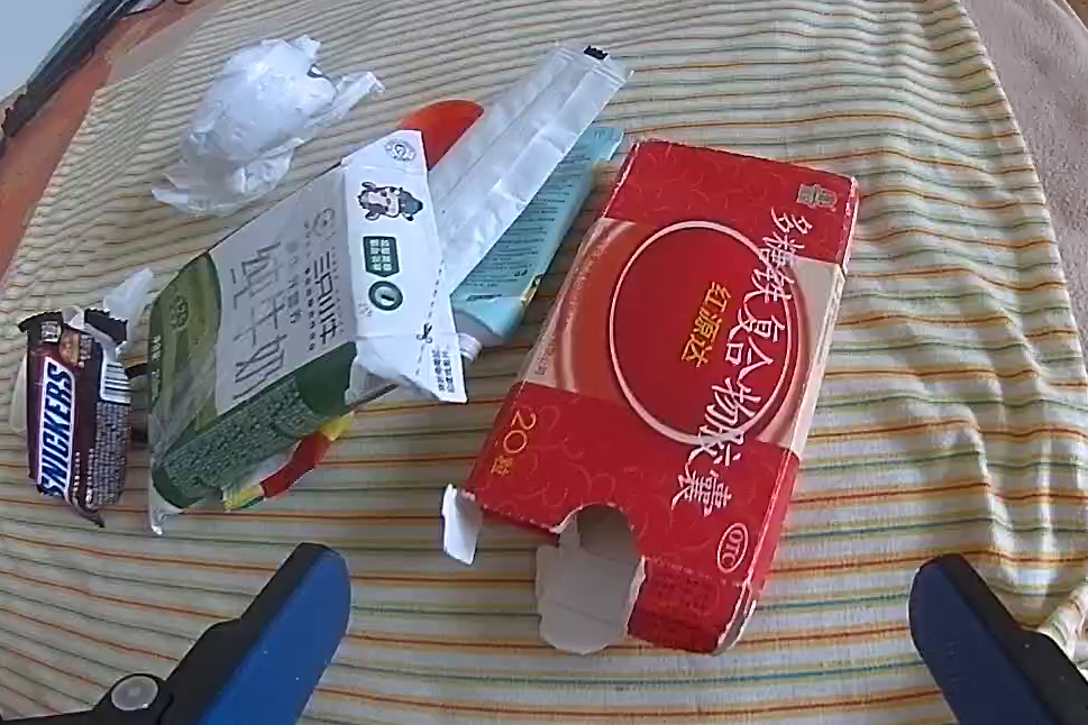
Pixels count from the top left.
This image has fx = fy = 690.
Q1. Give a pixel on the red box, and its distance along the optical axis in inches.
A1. (676,381), 7 inches

